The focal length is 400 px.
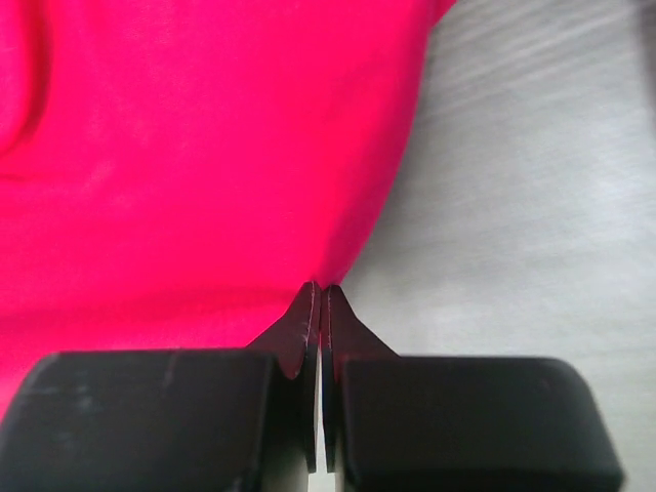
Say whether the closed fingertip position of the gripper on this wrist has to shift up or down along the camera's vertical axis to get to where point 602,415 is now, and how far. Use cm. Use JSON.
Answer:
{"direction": "down", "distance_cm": 4.9}

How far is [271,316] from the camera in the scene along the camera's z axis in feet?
0.587

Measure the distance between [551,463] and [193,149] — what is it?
160 millimetres

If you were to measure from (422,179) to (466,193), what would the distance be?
0.053 feet

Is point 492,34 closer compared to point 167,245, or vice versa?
point 492,34

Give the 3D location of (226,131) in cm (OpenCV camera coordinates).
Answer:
(-4.0, -4.4, 15.6)

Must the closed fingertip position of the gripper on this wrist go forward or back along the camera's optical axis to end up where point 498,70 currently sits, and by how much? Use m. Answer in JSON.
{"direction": "back", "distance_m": 0.024}

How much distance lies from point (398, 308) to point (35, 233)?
0.599ft

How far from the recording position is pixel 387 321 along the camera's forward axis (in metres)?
0.171

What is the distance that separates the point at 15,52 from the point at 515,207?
207mm

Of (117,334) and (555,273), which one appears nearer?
(555,273)

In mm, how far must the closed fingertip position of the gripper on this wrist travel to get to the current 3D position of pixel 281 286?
30

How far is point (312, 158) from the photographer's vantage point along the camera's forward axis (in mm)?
149

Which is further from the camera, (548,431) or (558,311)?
(558,311)

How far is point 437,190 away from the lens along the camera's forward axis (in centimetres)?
14.4

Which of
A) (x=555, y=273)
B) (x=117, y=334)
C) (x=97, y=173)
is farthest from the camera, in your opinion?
(x=117, y=334)

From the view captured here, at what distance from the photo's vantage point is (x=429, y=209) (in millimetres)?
148

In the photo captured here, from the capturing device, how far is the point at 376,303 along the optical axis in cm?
16.9

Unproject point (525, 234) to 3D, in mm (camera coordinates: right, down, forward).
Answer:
(69, -4, 141)

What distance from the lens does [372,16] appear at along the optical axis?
127 mm

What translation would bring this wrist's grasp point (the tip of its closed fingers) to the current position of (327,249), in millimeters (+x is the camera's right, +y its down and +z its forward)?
(2, -16, 7)

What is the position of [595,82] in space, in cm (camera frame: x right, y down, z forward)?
(7.9, -4.9, 11.9)

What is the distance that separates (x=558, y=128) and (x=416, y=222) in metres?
0.055

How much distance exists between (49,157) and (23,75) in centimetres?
3.5

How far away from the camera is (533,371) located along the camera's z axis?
0.112ft

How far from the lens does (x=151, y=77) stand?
0.156m

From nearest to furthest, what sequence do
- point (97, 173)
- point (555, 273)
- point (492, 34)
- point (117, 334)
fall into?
point (492, 34) → point (555, 273) → point (97, 173) → point (117, 334)
